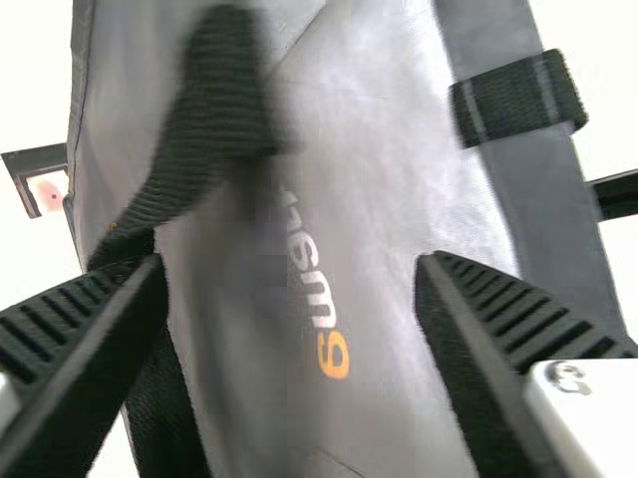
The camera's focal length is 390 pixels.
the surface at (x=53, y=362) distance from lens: 7.3 cm
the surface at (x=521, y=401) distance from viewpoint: 6.6 cm
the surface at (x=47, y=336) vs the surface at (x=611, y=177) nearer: the surface at (x=47, y=336)
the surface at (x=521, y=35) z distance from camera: 13.4 cm
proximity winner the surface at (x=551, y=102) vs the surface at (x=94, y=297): the surface at (x=94, y=297)
